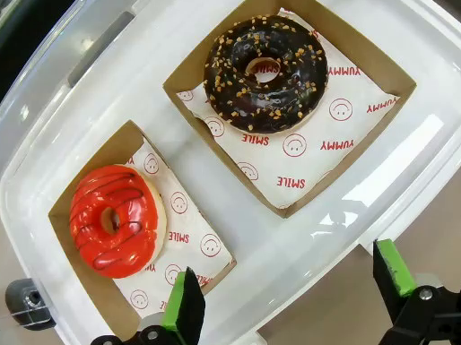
how wide would u say the chocolate donut @ <258, 107> is
Report lengths in mm. Digits only.
86
